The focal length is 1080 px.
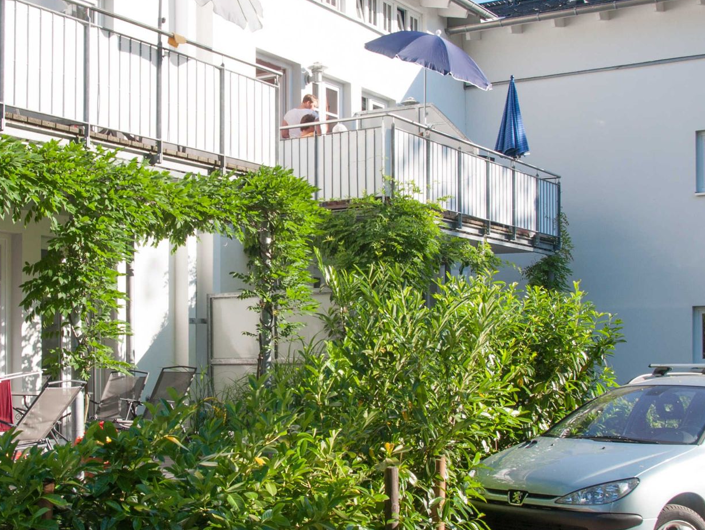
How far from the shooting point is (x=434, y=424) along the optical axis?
700cm

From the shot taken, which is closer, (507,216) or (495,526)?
(495,526)

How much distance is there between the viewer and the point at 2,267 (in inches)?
475

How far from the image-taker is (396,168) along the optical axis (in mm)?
14639

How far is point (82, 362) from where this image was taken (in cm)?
949

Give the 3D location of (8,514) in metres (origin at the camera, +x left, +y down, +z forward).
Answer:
(1.62, 1.17, 5.02)

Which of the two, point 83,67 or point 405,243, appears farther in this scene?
point 405,243

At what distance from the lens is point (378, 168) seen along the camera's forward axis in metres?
14.7

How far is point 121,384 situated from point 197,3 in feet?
16.1

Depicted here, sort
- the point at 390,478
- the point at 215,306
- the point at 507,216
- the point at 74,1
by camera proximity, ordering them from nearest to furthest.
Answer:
the point at 390,478 < the point at 74,1 < the point at 215,306 < the point at 507,216

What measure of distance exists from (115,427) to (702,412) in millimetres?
4987

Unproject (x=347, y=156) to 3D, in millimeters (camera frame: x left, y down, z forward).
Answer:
(66, -1519, 15003)

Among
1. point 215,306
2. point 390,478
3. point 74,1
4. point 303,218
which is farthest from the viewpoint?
point 215,306

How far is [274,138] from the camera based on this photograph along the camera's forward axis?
40.8 feet

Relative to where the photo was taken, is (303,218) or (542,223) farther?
(542,223)

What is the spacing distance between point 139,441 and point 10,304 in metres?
7.19

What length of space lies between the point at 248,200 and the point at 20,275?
10.2 feet

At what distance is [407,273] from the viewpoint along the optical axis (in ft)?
39.1

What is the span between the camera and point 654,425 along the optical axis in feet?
28.4

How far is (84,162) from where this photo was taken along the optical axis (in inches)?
356

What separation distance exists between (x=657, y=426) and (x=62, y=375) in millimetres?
5046

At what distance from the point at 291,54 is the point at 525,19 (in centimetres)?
671

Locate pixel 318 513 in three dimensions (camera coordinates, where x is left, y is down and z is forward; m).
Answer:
(0.18, 1.34, 5.81)
